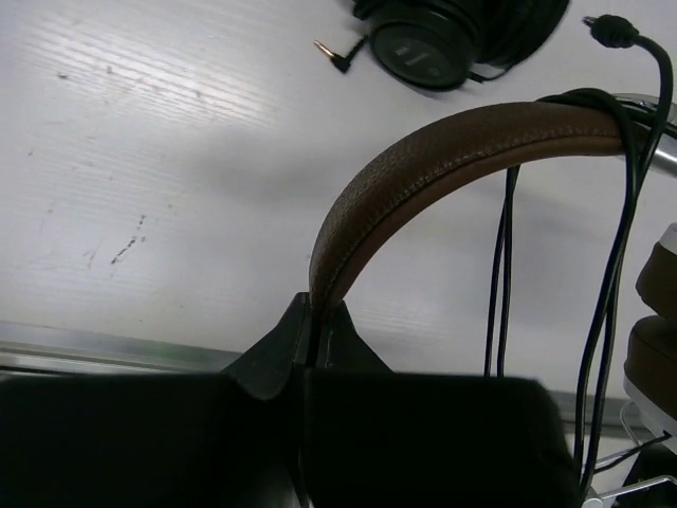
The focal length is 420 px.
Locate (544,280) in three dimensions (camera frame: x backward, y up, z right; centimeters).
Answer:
(-36.8, -2.1, 18.3)

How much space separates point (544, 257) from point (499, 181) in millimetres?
85

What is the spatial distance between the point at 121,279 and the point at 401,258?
0.662 feet

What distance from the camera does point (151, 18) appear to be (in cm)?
24.2

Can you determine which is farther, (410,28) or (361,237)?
(410,28)

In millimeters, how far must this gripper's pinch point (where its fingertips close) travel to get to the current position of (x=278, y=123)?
168

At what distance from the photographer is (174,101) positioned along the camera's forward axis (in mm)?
257

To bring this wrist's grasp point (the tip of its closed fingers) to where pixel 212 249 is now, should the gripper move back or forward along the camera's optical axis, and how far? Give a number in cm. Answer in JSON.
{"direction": "forward", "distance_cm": 13.8}

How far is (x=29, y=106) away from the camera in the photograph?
0.783 feet

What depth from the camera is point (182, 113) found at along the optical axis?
260 mm

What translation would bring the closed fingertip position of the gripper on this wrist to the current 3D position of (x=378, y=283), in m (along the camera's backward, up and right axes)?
(-0.177, -0.003, 0.037)

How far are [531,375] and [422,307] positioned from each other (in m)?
0.15

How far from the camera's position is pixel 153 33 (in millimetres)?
244

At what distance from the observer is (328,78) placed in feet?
0.91

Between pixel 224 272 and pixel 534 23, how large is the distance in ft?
0.82

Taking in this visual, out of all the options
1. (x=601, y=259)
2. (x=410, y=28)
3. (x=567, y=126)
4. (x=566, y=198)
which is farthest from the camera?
(x=601, y=259)

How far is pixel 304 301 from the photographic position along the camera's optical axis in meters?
0.14

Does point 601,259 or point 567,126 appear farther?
point 601,259

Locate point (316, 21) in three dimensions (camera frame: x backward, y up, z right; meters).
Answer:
(-0.265, 0.151, -0.014)

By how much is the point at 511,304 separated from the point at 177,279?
0.909ft

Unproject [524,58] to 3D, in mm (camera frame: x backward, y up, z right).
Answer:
(-258, 125, 117)

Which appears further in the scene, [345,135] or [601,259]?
[601,259]

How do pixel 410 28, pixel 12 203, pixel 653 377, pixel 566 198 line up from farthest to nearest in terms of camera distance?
pixel 566 198 > pixel 12 203 > pixel 410 28 > pixel 653 377

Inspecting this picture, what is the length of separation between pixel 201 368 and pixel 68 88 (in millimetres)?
203

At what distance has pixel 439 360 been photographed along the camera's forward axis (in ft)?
1.19

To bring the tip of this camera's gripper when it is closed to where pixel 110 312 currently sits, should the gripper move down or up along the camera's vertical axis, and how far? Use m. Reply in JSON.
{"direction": "down", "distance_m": 0.021}

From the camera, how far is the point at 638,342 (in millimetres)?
169
